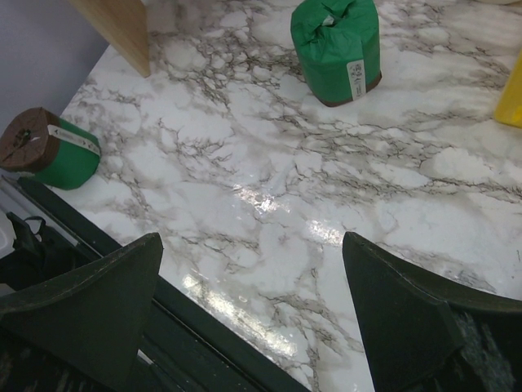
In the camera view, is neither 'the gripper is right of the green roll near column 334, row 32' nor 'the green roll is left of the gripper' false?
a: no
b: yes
a: no
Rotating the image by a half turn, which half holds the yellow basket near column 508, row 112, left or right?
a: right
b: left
b: left
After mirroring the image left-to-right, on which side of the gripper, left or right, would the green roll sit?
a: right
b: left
b: left
